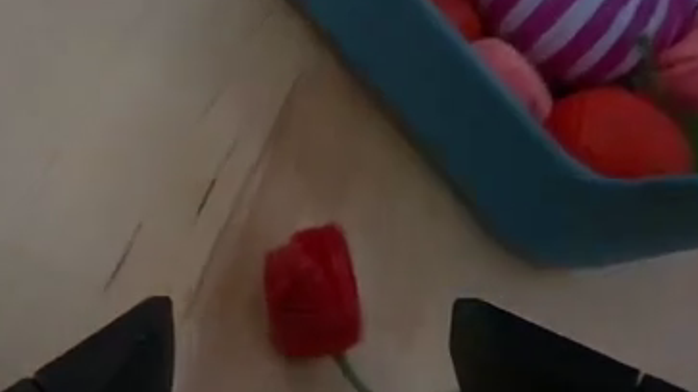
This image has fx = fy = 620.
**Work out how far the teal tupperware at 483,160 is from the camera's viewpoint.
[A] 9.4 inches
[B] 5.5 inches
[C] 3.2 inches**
B

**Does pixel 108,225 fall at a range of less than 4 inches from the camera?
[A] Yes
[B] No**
B

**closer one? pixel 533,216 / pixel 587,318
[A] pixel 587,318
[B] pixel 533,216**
B

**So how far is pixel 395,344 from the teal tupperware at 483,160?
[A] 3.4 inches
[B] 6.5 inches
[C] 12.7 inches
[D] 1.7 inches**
D

